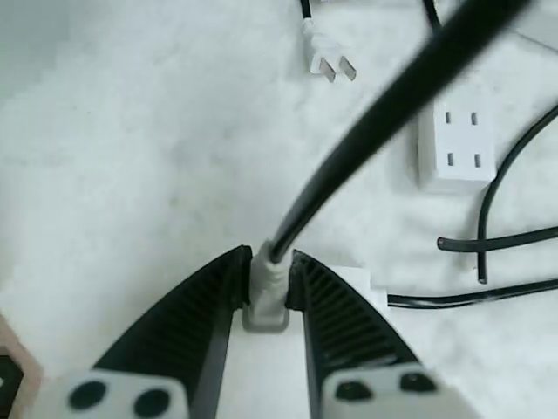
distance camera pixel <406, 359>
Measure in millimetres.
roughly 84 mm
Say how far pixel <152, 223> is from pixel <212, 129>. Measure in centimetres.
roughly 6.3 cm
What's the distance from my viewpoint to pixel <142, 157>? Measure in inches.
roughly 8.8 in
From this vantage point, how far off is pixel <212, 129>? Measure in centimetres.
roughly 22.8 cm
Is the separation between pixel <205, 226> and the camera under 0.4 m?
yes
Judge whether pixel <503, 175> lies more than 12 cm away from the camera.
yes
